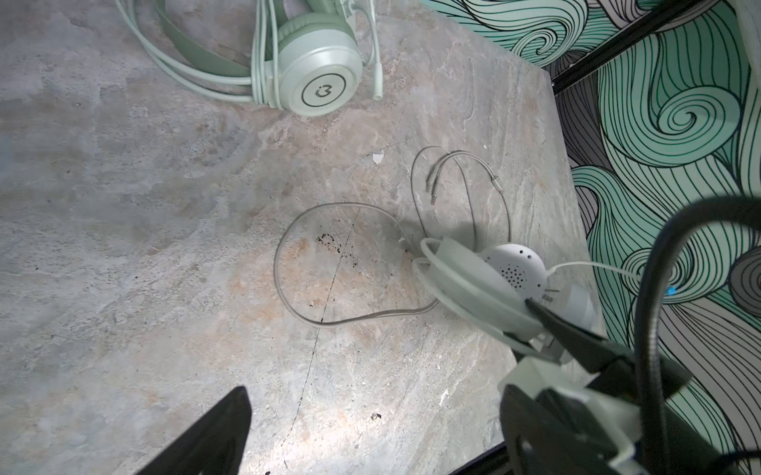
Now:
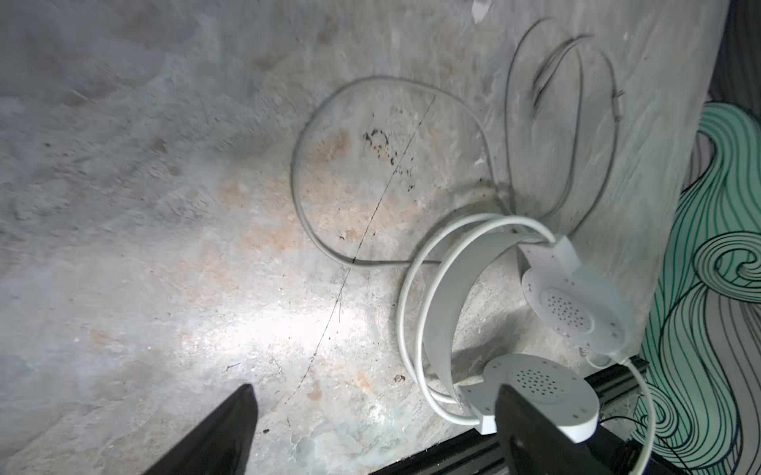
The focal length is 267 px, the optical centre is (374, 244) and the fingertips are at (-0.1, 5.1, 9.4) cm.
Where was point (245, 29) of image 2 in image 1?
[241, 198]
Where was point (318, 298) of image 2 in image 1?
[299, 352]
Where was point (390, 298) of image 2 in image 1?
[355, 346]
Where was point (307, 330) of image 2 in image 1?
[293, 379]
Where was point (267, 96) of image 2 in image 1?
[255, 229]
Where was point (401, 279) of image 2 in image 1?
[360, 330]
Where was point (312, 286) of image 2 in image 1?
[293, 343]
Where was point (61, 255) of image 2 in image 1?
[135, 340]
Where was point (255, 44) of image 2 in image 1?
[247, 204]
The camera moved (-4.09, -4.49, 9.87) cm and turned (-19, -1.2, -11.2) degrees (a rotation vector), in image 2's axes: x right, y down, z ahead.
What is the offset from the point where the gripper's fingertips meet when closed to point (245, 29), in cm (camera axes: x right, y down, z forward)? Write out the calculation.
Match in image 1: (241, 198)
Lens distortion: small, but non-square pixels can throw off triangulation
Depth ≈ 15.1 cm
Right of the camera ≈ -7.3 cm
Down from the camera ≈ -11.4 cm
From the fingertips = (right, down, depth) - fingertips = (-7.3, -11.4, 15.1) - (-0.1, 5.1, 9.4) = (-7.2, -16.5, 5.7) cm
Between the fingers? no
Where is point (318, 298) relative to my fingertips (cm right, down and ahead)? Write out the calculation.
Match in image 1: (299, 352)
Lens distortion: small, but non-square pixels can throw off triangulation
Depth ≈ 20.0 cm
Right of the camera ≈ -4.2 cm
Down from the camera ≈ 3.8 cm
From the fingertips = (right, down, depth) - fingertips = (-4.2, 3.8, 20.0) - (-0.1, 5.1, 9.4) = (-4.1, -1.3, 10.6) cm
Between the fingers? no
